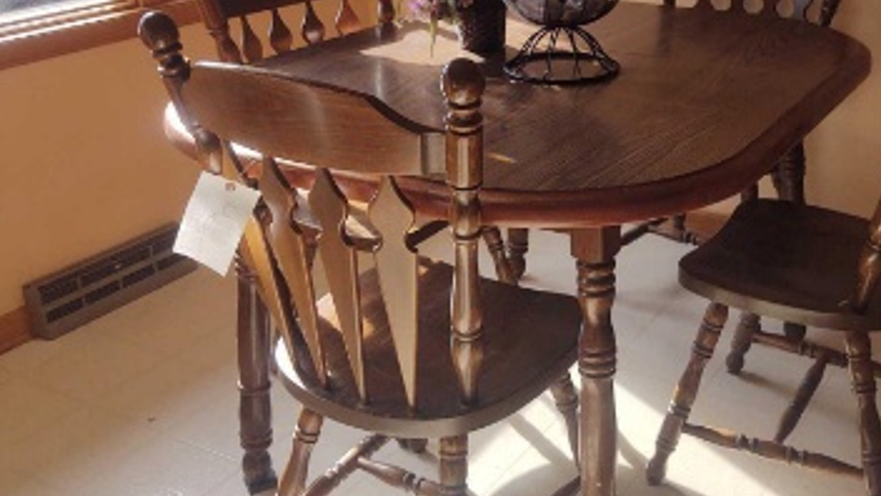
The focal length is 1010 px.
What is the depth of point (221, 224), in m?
1.338
